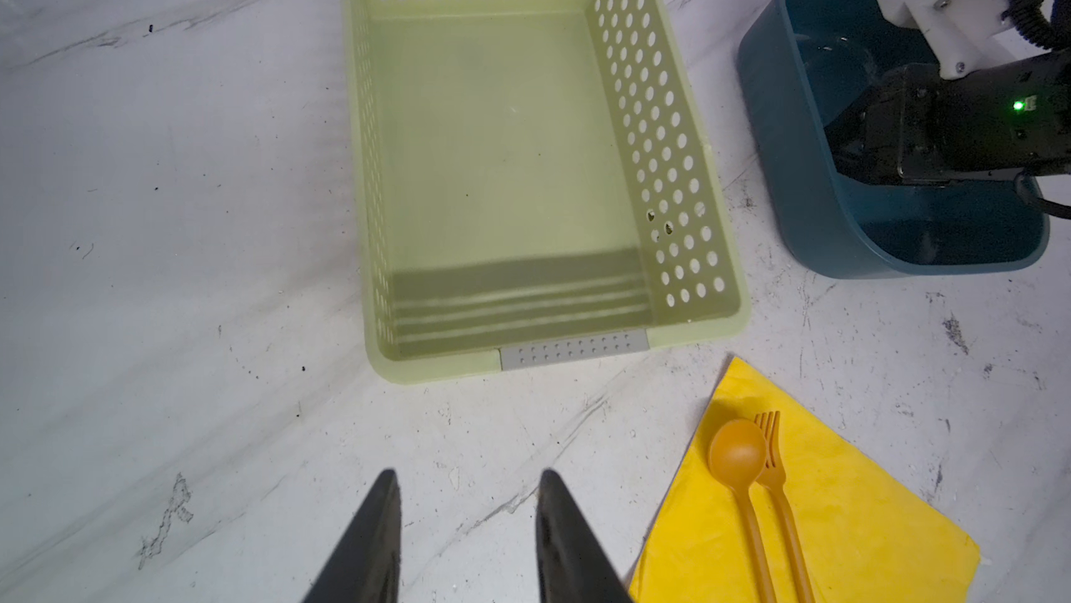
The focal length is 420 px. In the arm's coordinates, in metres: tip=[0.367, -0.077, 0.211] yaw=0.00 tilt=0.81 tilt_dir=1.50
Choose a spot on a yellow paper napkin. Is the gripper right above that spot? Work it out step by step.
Yellow paper napkin: pixel (871, 541)
Where the gripper would land: (444, 446)
Offset right in the image: about 0.287 m
Offset up in the image: about -0.058 m
Image right, in the arm's axes = (cos(yaw), sin(yaw)) = (cos(0.00), sin(0.00)) = (1.000, 0.000)
Image up, in the arm's axes = (-sin(yaw), cos(yaw)) = (0.000, 1.000)
Move = offset right * image right + offset up * image up = 0.287 * (1.000, 0.000) + (-0.058) * (0.000, 1.000) = (0.287, -0.058) m
New position = tip + move = (0.367, -0.077) + (0.287, -0.058) = (0.654, -0.135) m
Distance to move = sqrt(0.287^2 + (-0.058)^2) = 0.293 m
Lined up (within 0.02 m)? 0.293 >= 0.02, so no
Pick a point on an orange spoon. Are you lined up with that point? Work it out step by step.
Orange spoon: pixel (738, 458)
Where the gripper would land: (444, 446)
Offset right in the image: about 0.193 m
Offset up in the image: about -0.008 m
Image right, in the arm's axes = (cos(yaw), sin(yaw)) = (cos(0.00), sin(0.00)) = (1.000, 0.000)
Image up, in the arm's axes = (-sin(yaw), cos(yaw)) = (0.000, 1.000)
Move = offset right * image right + offset up * image up = 0.193 * (1.000, 0.000) + (-0.008) * (0.000, 1.000) = (0.193, -0.008) m
New position = tip + move = (0.367, -0.077) + (0.193, -0.008) = (0.560, -0.085) m
Distance to move = sqrt(0.193^2 + (-0.008)^2) = 0.193 m
Lined up (within 0.02 m)? 0.193 >= 0.02, so no
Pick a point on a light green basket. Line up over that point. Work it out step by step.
Light green basket: pixel (695, 145)
Where the gripper would land: (444, 446)
Offset right in the image: about 0.149 m
Offset up in the image: about 0.163 m
Image right, in the arm's axes = (cos(yaw), sin(yaw)) = (cos(0.00), sin(0.00)) = (1.000, 0.000)
Image up, in the arm's axes = (-sin(yaw), cos(yaw)) = (0.000, 1.000)
Move = offset right * image right + offset up * image up = 0.149 * (1.000, 0.000) + 0.163 * (0.000, 1.000) = (0.149, 0.163) m
New position = tip + move = (0.367, -0.077) + (0.149, 0.163) = (0.516, 0.086) m
Distance to move = sqrt(0.149^2 + 0.163^2) = 0.221 m
Lined up before moving (within 0.02 m)? 0.221 >= 0.02, so no
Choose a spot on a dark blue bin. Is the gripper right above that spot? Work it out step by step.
Dark blue bin: pixel (805, 179)
Where the gripper would land: (444, 446)
Offset right in the image: about 0.257 m
Offset up in the image: about 0.167 m
Image right, in the arm's axes = (cos(yaw), sin(yaw)) = (cos(0.00), sin(0.00)) = (1.000, 0.000)
Image up, in the arm's axes = (-sin(yaw), cos(yaw)) = (0.000, 1.000)
Move = offset right * image right + offset up * image up = 0.257 * (1.000, 0.000) + 0.167 * (0.000, 1.000) = (0.257, 0.167) m
New position = tip + move = (0.367, -0.077) + (0.257, 0.167) = (0.624, 0.090) m
Distance to move = sqrt(0.257^2 + 0.167^2) = 0.306 m
Lined up (within 0.02 m)? 0.306 >= 0.02, so no
